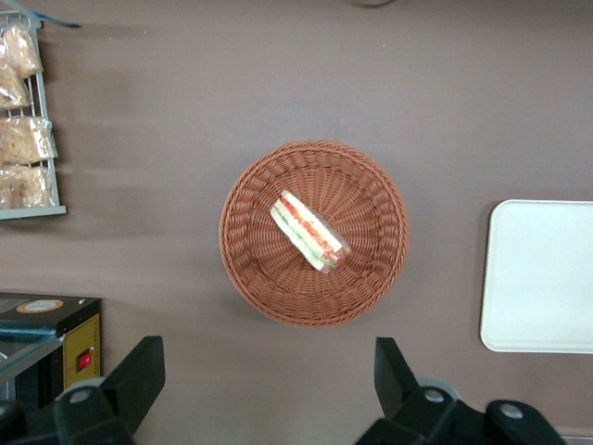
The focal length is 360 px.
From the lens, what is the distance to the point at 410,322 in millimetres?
626

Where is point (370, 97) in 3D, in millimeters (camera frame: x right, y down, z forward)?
(116, -211, 583)

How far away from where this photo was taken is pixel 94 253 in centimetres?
61.6

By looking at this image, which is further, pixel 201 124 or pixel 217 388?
pixel 217 388

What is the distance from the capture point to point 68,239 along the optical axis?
0.614 meters

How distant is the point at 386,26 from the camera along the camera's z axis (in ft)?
1.871

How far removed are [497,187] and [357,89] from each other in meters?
0.285

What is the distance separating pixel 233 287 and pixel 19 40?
0.501m

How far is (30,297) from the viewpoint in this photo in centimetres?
60.5

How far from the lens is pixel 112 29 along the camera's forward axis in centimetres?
57.5

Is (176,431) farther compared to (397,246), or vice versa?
(176,431)

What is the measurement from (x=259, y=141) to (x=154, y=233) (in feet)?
0.780

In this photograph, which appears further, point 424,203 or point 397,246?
point 424,203

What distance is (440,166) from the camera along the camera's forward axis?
0.595 meters

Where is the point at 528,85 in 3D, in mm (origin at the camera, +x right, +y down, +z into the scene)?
(372, -230, 579)

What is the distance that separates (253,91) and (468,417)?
0.568 meters

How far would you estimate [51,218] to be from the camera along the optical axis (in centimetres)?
61.0

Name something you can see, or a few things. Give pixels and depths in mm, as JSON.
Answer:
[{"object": "round reddish-brown wicker basket", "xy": [251, 249], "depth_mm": 599}, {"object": "cream tray", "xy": [543, 275], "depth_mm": 613}, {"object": "sandwich", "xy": [311, 231], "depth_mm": 508}]
